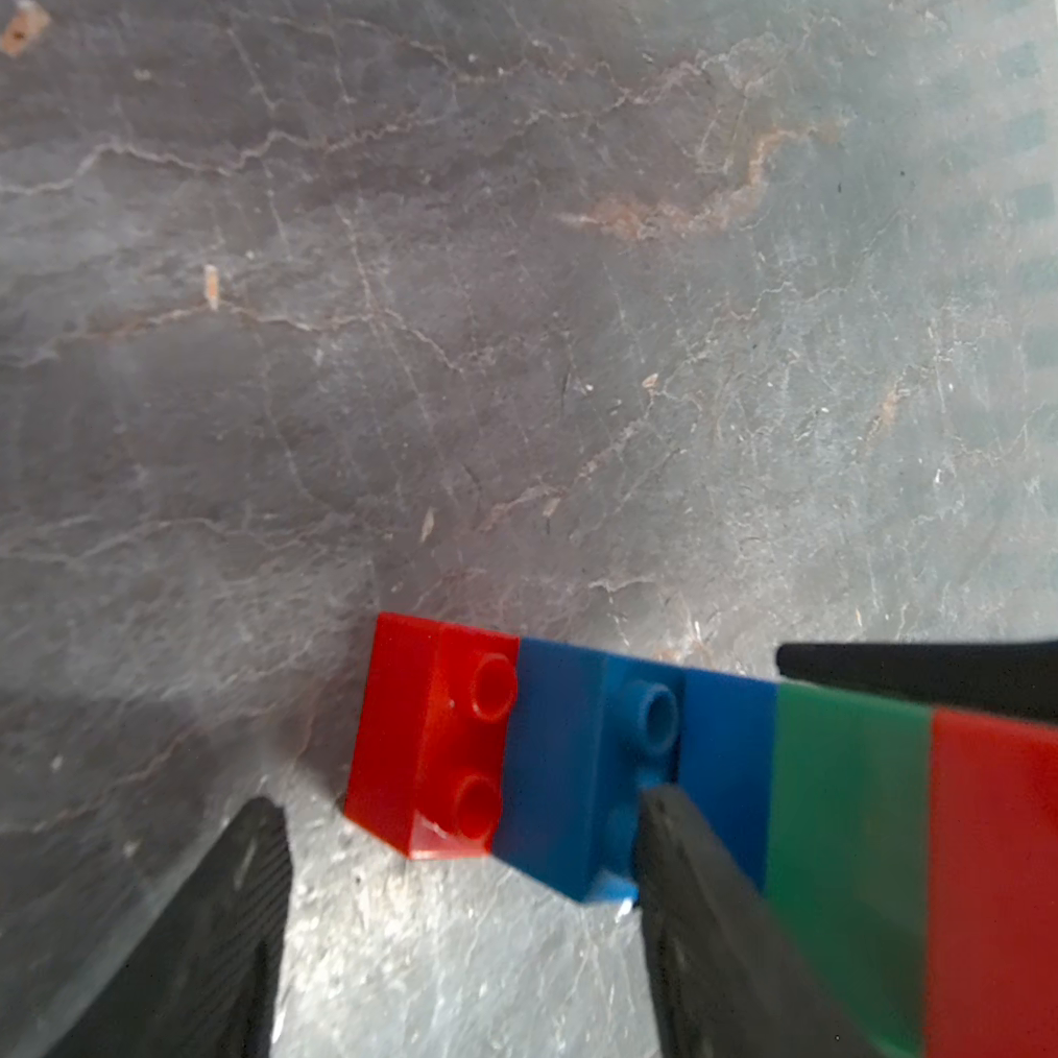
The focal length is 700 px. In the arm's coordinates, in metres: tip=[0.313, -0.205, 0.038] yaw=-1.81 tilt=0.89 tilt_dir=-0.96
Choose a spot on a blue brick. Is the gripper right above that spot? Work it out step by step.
Blue brick: at (560, 776)
Where the gripper would land: (408, 818)
Error right in the image ≈ 0.016 m
Error up in the image ≈ 0.006 m
Image right, in the arm's axes = (cos(yaw), sin(yaw)) = (cos(-1.81), sin(-1.81)) = (-0.237, -0.972)
Image up, in the arm's axes = (-sin(yaw), cos(yaw)) = (0.972, -0.237)
Move = error right * image right + error up * image up = 0.016 * (-0.237, -0.972) + 0.006 * (0.972, -0.237) = (0.002, -0.017) m
New position = tip + move = (0.313, -0.205) + (0.002, -0.017) = (0.315, -0.222) m
Distance to move = sqrt(0.002^2 + (-0.017)^2) = 0.017 m
Lined up (within 0.02 m)? 0.017 < 0.02, so yes
